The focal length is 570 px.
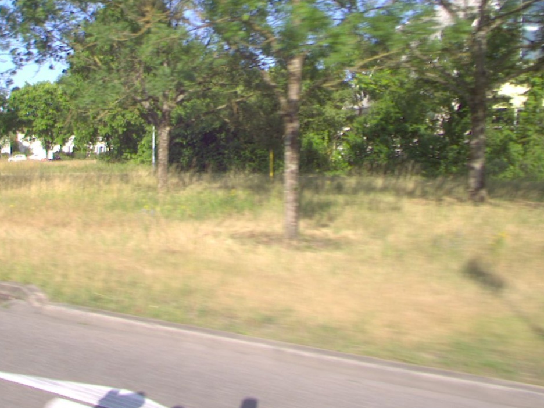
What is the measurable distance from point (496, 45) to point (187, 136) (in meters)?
19.4

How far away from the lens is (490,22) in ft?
45.2

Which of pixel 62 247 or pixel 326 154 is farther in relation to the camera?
pixel 326 154

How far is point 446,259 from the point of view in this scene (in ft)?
29.2

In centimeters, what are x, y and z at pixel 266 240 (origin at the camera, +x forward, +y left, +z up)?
(1082, 13, -64)

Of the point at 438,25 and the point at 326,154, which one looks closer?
the point at 438,25

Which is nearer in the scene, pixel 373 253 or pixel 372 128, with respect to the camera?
pixel 373 253

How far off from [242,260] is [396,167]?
72.1ft

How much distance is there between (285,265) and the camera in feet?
26.2

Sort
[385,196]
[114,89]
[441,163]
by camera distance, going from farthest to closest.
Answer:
[441,163] → [385,196] → [114,89]

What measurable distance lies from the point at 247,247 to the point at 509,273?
12.8 feet

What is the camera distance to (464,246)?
9.18 metres

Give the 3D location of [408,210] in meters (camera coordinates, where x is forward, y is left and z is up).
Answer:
(13.13, -2.91, -0.11)

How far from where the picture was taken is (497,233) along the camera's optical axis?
998 cm

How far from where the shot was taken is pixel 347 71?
773 centimetres

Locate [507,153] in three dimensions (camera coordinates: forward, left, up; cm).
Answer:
(2724, -1029, 224)

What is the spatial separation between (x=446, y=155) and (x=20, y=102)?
4725 cm

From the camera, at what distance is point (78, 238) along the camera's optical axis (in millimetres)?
10000

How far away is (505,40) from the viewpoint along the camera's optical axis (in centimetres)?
1762

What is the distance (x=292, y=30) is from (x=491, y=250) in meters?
4.32

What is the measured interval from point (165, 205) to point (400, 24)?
7221mm

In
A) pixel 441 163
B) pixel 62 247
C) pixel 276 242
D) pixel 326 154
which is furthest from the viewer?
pixel 326 154

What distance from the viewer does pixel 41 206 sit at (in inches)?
580
